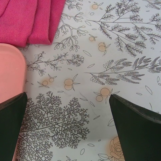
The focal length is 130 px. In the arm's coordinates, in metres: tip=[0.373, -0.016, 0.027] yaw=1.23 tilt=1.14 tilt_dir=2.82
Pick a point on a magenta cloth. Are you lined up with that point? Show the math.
Magenta cloth: at (12, 20)
Where the gripper would land, going straight down: (68, 98)
Offset right in the picture ≈ -0.074 m
Offset up in the picture ≈ 0.101 m
Picture right, in the arm's axes = (cos(yaw), sin(yaw)) = (cos(1.23), sin(1.23)) = (0.334, 0.942)
Picture up, in the arm's axes = (-sin(yaw), cos(yaw)) = (-0.942, 0.334)
Move = offset right · picture right + offset up · picture up = -0.074 · (0.334, 0.942) + 0.101 · (-0.942, 0.334) = (-0.120, -0.036) m
Goal = tip + move = (0.373, -0.016) + (-0.120, -0.036) = (0.253, -0.052) m
Length of the move = √((-0.120)² + (-0.036)²) = 0.125 m
Lined up (within 0.02 m)? 0.125 ≥ 0.02, so no
